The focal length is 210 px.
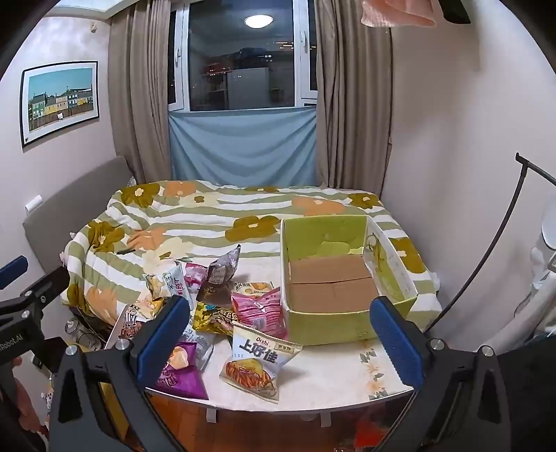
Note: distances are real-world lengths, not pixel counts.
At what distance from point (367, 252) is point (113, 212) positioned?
1.344m

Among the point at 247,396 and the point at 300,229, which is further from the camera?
the point at 300,229

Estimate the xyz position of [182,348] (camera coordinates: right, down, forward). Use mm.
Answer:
(-171, 197, 317)

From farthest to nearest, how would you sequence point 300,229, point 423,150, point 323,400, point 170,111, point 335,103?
point 170,111
point 335,103
point 423,150
point 300,229
point 323,400

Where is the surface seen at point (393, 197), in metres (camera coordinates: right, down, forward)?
(0.832, -0.294, 1.364)

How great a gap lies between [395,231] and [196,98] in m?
1.744

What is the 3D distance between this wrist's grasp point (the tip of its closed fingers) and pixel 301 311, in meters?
0.359

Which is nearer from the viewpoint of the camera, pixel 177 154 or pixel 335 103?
pixel 335 103

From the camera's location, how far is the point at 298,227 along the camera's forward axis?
57.2cm

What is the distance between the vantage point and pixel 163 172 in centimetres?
151.2

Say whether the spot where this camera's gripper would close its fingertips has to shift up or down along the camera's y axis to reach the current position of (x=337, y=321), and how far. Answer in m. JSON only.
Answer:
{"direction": "down", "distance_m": 0.102}

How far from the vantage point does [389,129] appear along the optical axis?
1281 millimetres

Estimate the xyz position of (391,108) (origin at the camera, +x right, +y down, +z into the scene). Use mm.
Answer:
(826, -951, 1191)

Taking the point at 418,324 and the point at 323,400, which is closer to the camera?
the point at 323,400

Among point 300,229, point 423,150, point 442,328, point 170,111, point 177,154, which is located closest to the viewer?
point 300,229

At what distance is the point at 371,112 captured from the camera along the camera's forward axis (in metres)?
1.261

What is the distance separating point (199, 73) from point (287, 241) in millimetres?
1647

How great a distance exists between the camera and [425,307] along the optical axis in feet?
2.106

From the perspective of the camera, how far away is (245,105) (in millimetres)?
1437

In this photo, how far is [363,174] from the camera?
1572mm

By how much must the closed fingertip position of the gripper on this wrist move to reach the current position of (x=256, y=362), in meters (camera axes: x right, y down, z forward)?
(-0.034, 0.156, 0.159)

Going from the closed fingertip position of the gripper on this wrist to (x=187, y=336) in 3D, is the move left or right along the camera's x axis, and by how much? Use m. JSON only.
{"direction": "left", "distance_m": 0.171}

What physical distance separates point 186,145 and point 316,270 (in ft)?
5.231

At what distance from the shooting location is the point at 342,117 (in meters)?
1.279

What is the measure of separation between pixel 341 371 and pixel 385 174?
1.525 m

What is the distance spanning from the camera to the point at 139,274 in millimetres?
821

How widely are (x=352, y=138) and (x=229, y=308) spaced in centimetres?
148.1
